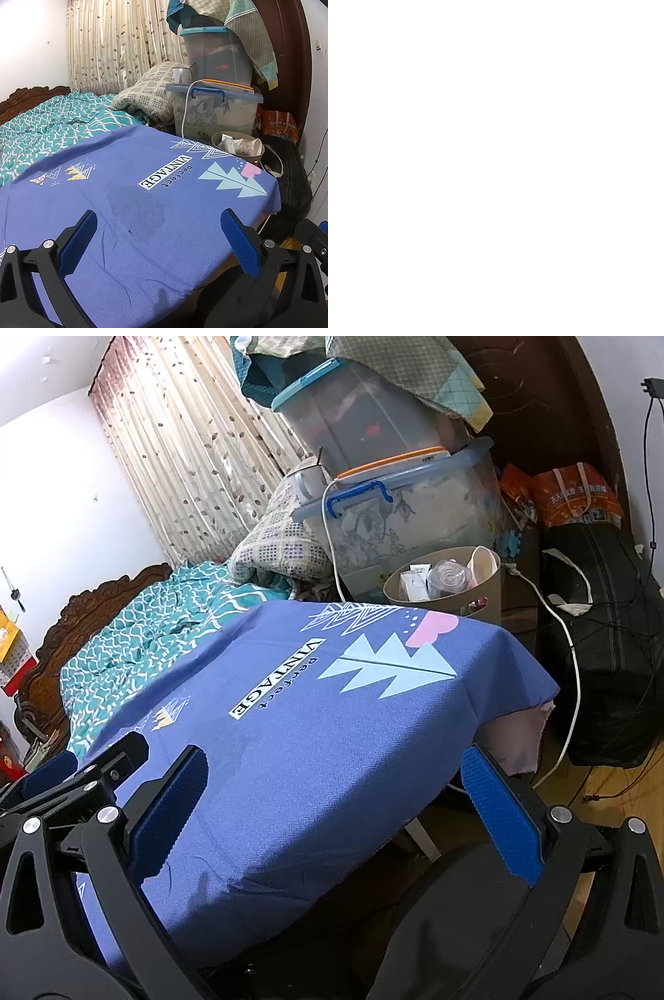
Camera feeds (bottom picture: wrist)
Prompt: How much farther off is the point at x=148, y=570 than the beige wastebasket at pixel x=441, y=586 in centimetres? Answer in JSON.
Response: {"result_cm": 171.5}

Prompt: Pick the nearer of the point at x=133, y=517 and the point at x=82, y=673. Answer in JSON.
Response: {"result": "point at x=82, y=673"}

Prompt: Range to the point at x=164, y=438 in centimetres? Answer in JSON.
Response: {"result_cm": 145.0}

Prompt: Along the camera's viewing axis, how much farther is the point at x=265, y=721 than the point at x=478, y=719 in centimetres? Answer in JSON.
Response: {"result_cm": 6.6}

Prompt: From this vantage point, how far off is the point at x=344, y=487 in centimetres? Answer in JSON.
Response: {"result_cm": 57.8}

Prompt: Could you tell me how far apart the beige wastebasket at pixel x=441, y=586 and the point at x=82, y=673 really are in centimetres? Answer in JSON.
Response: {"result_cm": 207.5}

